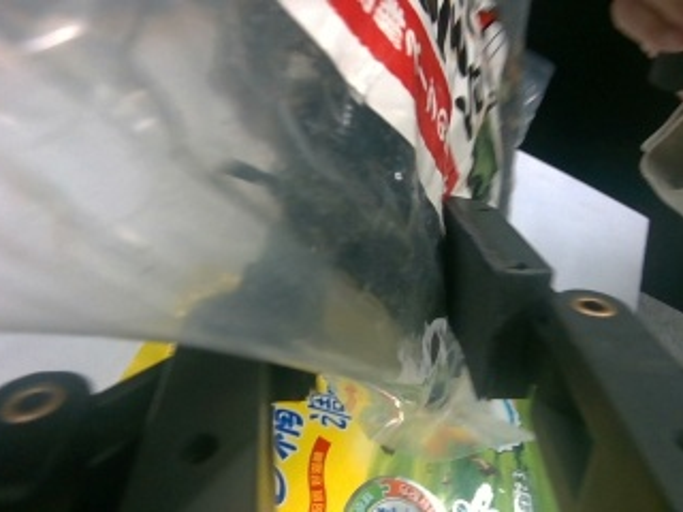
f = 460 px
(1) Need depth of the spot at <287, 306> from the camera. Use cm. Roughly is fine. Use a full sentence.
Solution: Along the camera's viewing axis, the spot at <287, 306> is 8 cm out.
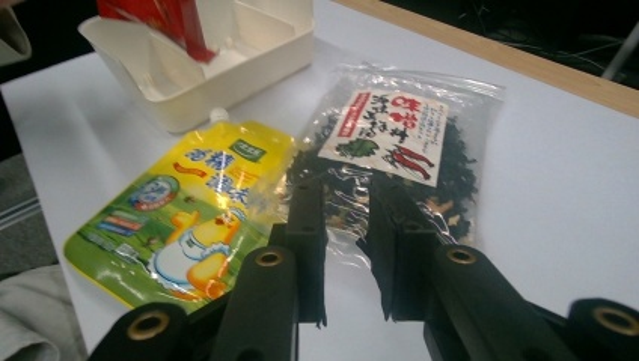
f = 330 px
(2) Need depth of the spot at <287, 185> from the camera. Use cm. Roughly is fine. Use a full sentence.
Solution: Along the camera's viewing axis, the spot at <287, 185> is 28 cm out.
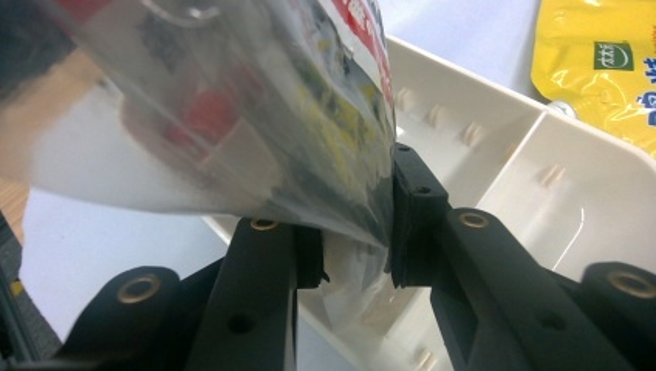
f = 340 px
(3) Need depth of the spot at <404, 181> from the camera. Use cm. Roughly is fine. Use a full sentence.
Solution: Along the camera's viewing axis, the spot at <404, 181> is 9 cm out.
